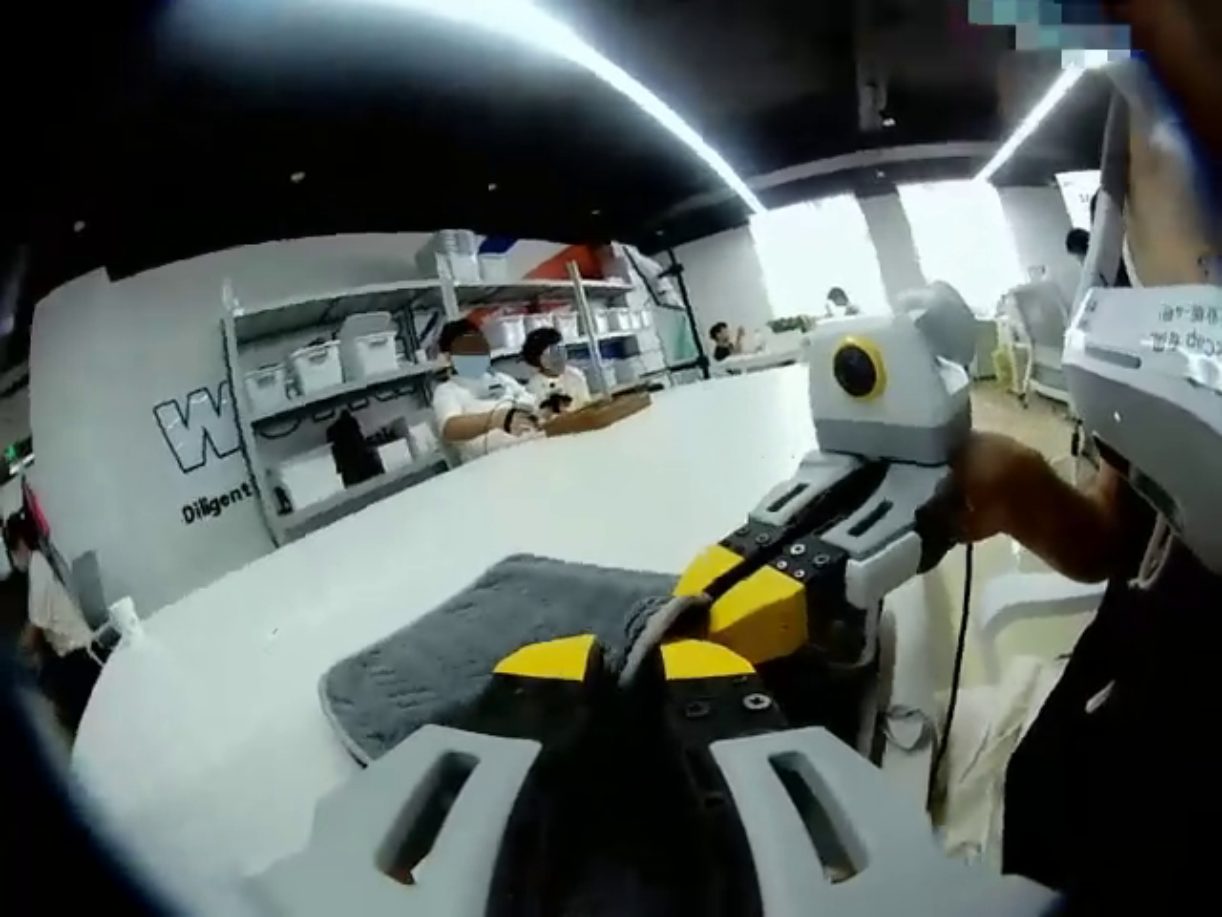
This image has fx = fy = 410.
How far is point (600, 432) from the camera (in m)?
1.175
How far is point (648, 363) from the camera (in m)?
5.103
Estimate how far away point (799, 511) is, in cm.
16.2
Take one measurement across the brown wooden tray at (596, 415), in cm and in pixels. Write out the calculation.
Actual size ≈ 40.0 cm
Edge pixels: (547, 432), (651, 398)
Size in pixels = √((651 - 547)² + (432 - 398)²) = 109 px
